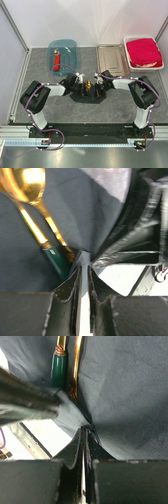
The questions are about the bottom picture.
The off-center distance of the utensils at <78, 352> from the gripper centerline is 0.1 inches to the left.
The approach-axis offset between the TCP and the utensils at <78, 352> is 0.6 inches.
